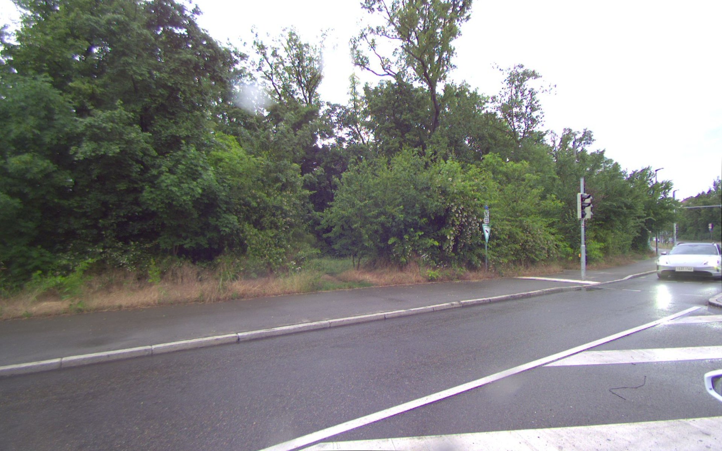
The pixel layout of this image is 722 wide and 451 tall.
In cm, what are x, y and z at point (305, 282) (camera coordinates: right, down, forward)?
(-176, 156, 1117)

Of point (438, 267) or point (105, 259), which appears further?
point (438, 267)

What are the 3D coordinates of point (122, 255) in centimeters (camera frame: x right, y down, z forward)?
(-655, 72, 1005)

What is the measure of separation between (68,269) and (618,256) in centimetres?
2777

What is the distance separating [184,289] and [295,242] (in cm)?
418

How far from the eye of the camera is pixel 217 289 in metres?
9.74

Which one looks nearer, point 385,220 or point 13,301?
point 13,301

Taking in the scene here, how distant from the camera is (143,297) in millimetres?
8859

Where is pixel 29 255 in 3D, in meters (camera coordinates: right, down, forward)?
(-8.49, 0.65, 9.41)

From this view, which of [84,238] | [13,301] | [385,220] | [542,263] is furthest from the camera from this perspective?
[542,263]

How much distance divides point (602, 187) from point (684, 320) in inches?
738

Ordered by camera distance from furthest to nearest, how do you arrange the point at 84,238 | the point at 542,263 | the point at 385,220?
1. the point at 542,263
2. the point at 385,220
3. the point at 84,238

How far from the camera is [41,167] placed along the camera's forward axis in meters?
8.59

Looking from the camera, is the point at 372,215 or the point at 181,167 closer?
the point at 181,167

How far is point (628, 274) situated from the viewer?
49.4 ft

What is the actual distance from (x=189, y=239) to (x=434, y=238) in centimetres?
866

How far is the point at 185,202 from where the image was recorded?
32.6ft

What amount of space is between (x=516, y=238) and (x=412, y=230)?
5.69 meters

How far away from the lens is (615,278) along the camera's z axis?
13898 millimetres

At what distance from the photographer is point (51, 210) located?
9643 mm

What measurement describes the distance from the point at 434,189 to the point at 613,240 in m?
16.1

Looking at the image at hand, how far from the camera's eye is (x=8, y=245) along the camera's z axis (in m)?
9.09

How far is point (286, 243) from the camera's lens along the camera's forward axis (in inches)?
489
